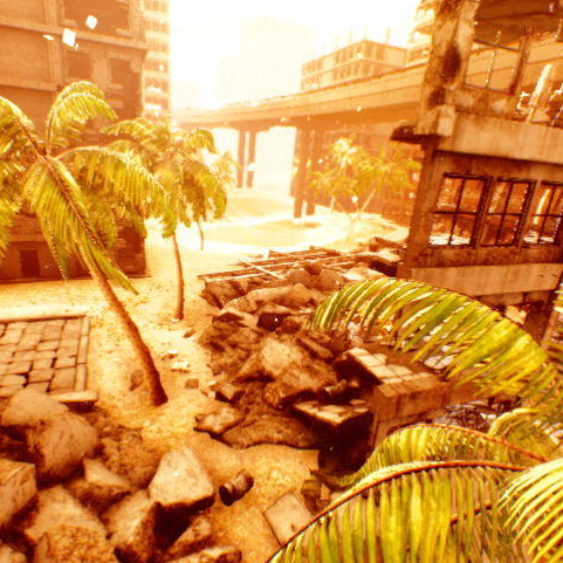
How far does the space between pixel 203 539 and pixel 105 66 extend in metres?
26.0

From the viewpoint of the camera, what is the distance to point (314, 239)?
6013cm

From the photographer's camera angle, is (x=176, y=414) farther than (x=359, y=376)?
No

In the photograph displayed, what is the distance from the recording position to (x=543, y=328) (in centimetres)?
1019

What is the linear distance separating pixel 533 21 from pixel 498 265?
237 inches

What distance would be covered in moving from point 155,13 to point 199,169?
5941 centimetres

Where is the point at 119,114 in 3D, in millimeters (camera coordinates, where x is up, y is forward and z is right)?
(14946, 32591, -14434)

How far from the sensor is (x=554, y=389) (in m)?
3.04

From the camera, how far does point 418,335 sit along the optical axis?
121 inches

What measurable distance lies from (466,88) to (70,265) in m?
26.3

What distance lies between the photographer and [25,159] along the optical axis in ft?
38.6

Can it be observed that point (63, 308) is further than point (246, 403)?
Yes

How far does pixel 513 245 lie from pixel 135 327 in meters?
11.7

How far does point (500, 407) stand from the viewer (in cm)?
1144

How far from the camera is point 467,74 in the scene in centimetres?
3323

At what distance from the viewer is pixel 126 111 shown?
32.2 meters

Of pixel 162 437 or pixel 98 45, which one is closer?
pixel 162 437

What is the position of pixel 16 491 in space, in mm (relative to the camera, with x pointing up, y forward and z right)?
(-4188, 7354, -5307)

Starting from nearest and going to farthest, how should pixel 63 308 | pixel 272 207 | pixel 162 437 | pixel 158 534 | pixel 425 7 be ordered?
pixel 158 534
pixel 162 437
pixel 63 308
pixel 425 7
pixel 272 207

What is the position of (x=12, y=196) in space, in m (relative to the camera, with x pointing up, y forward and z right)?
(2.71, 11.45, -8.51)

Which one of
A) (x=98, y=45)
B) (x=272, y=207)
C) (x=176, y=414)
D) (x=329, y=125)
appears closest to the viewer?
(x=176, y=414)

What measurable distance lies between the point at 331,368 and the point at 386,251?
285 inches

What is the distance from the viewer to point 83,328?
1820 centimetres
